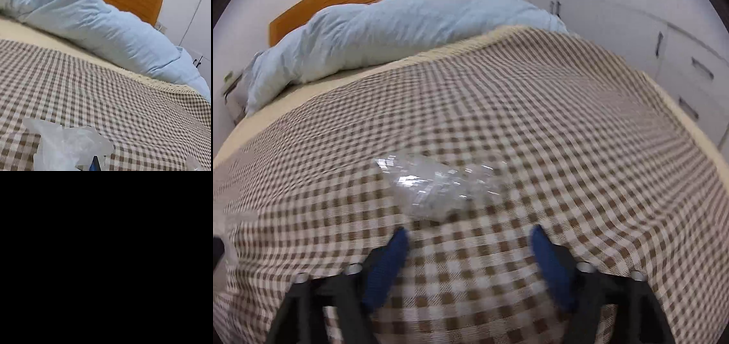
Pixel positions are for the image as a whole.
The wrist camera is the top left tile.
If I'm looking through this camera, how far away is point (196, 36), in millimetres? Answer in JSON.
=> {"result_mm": 1662}
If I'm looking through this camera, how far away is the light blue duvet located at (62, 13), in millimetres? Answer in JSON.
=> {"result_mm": 531}
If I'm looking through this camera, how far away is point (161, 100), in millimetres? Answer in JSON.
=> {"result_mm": 480}
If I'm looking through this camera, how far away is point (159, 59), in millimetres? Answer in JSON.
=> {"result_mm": 592}
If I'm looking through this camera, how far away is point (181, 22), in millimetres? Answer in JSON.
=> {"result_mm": 1781}
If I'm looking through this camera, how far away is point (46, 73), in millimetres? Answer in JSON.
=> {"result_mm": 310}
